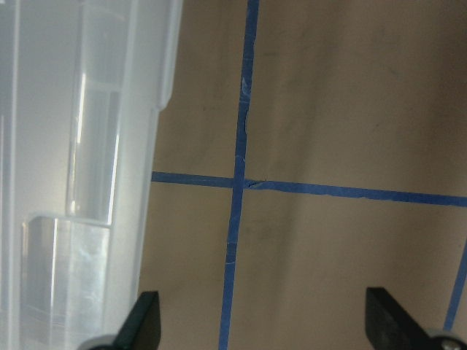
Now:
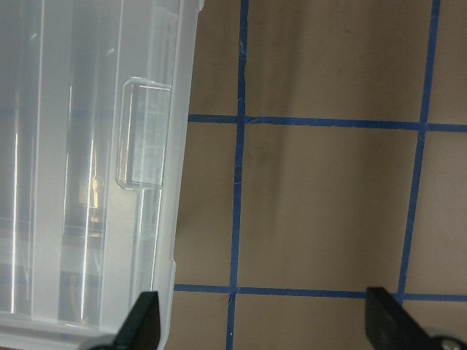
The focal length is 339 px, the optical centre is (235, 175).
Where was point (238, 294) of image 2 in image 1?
out of view
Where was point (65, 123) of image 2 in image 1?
out of view
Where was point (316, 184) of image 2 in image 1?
[333, 269]
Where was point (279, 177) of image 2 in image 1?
[286, 258]
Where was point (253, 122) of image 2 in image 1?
[255, 187]
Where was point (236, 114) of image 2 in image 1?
[232, 175]
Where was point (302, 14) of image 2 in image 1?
[332, 45]
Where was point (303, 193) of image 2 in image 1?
[315, 279]
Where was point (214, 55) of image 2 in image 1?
[206, 95]
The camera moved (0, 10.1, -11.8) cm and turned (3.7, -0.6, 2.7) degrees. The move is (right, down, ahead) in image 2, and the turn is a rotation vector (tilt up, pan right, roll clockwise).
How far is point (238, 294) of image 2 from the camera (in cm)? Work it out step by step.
In image 1: out of view, so can't triangulate
Depth by eye ≈ 48.2 cm
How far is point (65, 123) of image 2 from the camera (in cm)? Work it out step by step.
In image 1: out of view, so can't triangulate
Depth by eye ≈ 31.4 cm
